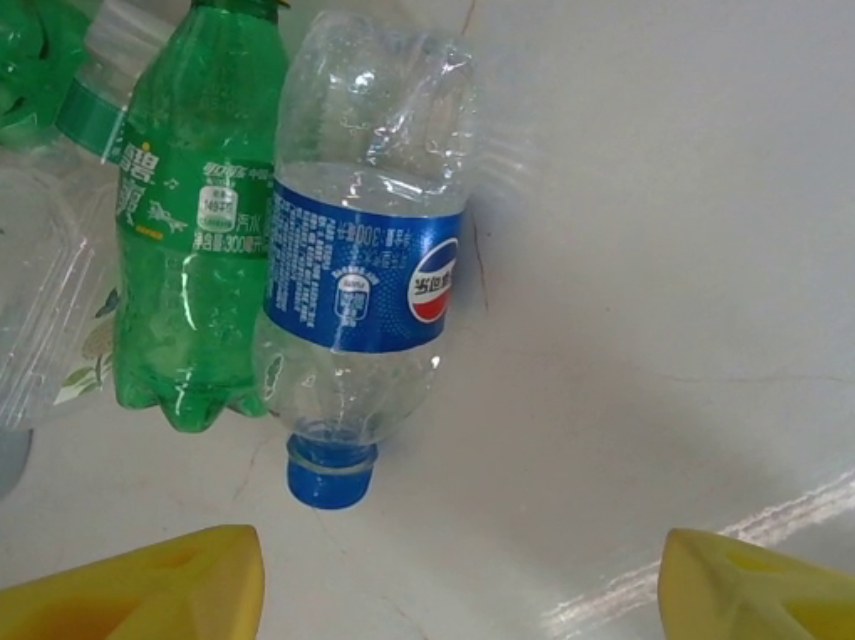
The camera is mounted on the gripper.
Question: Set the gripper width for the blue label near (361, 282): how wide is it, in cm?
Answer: 5.2cm

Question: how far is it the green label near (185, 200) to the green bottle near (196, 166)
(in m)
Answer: 0.011m

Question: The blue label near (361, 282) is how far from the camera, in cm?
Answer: 17.9cm

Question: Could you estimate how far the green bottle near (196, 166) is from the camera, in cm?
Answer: 19.1cm

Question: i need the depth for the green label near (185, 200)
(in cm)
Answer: 19.3cm

